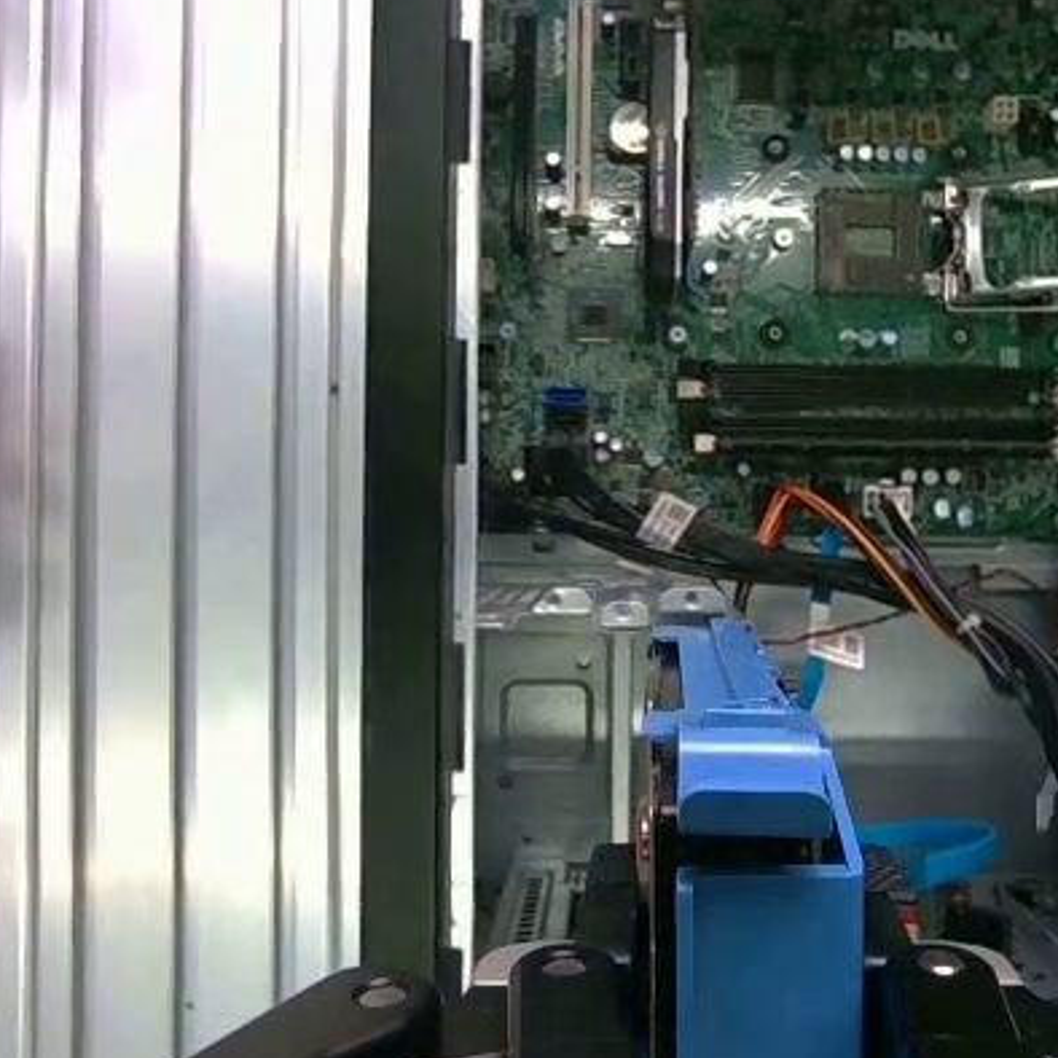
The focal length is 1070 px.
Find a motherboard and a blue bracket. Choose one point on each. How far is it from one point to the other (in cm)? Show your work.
Motherboard: pixel (793, 218), depth ≈ 43.0 cm
Blue bracket: pixel (769, 922), depth ≈ 12.0 cm
Difference in the image plane ≈ 16.2 cm
Depth difference = 43.0 − 12.0 = 31.0 cm
Total distance = √(difference in the image plane² + depth difference²) = √(16.2² + 31.0²) = 35.0 cm
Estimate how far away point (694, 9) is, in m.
0.430
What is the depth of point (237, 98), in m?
0.438
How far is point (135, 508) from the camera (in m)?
0.431
